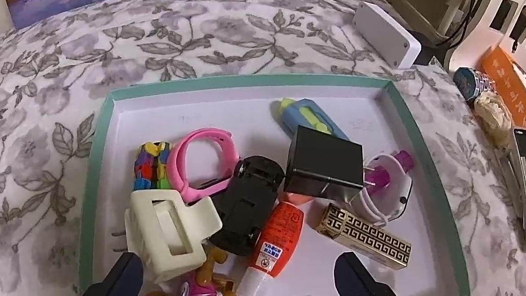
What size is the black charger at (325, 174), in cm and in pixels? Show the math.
Physical span ≈ 4.4 cm
Opposite edges: (321, 198), (332, 135)
Span in pixels = √((332 - 321)² + (198 - 135)²) = 64 px
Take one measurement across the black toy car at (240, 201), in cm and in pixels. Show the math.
Physical span ≈ 3.9 cm
Opposite edges: (219, 191), (269, 215)
Span in pixels = √((269 - 219)² + (215 - 191)²) = 55 px
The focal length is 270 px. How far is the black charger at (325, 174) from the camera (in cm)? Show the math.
Depth = focal length · physical span / span in pixels = 270 · 4.4 / 64 = 18.6 cm
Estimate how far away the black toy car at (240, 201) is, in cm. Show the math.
Depth = focal length · physical span / span in pixels = 270 · 3.9 / 55 = 19.1 cm
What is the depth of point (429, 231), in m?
0.200
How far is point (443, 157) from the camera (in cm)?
23.9
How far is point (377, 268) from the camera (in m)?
0.188
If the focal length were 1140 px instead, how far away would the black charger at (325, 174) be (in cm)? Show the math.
Depth = focal length · physical span / span in pixels = 1140 · 4.4 / 64 = 78.4 cm
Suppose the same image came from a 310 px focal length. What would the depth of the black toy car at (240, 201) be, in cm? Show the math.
Depth = focal length · physical span / span in pixels = 310 · 3.9 / 55 = 22.0 cm
